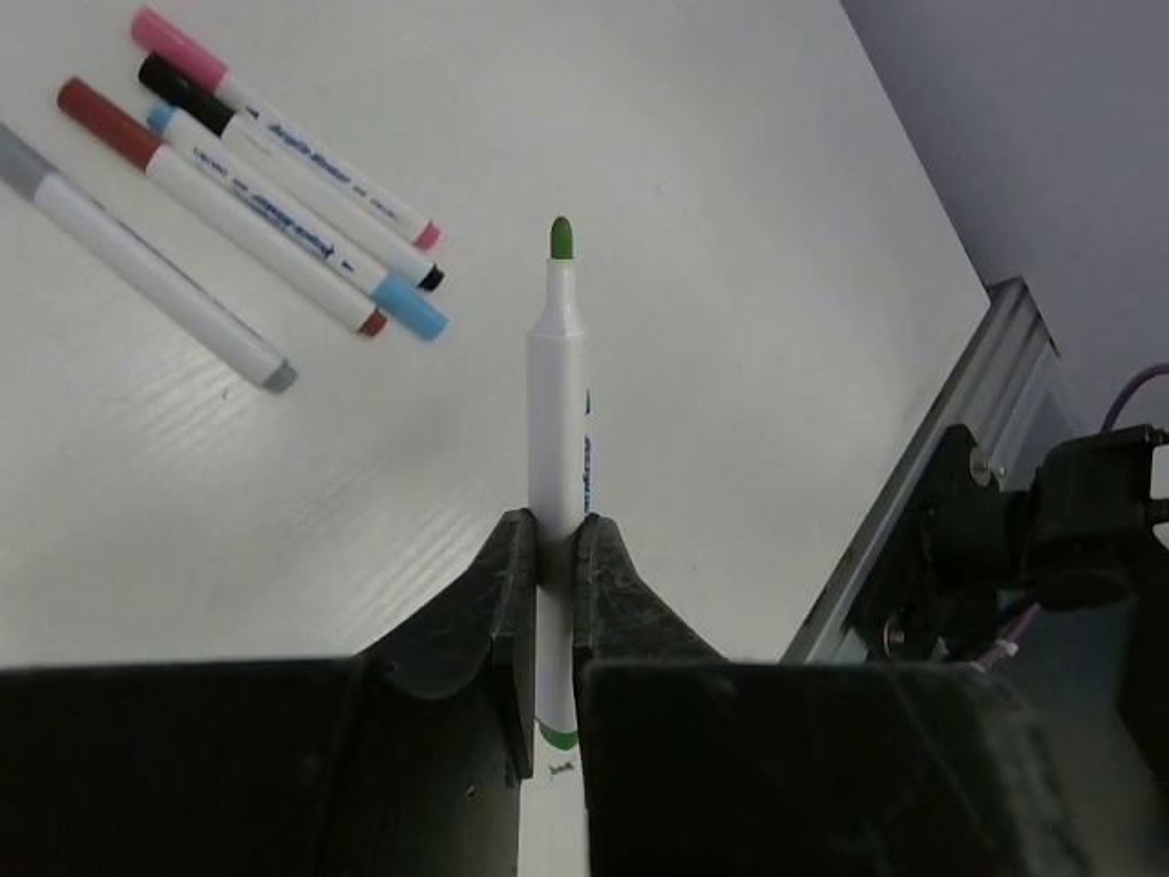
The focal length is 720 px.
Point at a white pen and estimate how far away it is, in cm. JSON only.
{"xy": [558, 338], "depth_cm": 12.7}
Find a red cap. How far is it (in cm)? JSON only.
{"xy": [79, 101], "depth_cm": 22.8}
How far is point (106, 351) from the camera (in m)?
0.227
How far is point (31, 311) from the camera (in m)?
0.217
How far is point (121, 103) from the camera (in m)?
0.240
